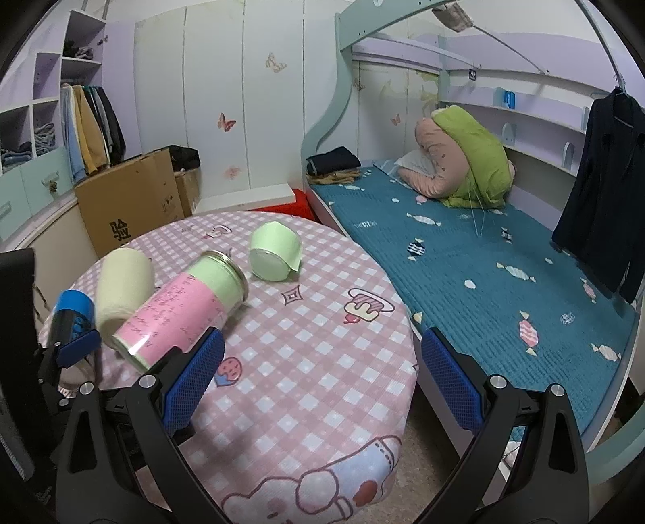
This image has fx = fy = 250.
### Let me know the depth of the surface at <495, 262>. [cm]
77 centimeters

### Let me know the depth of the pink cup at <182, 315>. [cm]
17 centimeters

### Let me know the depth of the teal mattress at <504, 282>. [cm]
67 centimeters

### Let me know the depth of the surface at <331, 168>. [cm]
144 centimeters

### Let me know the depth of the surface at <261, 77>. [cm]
124 centimeters

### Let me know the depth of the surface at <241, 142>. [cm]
145 centimeters

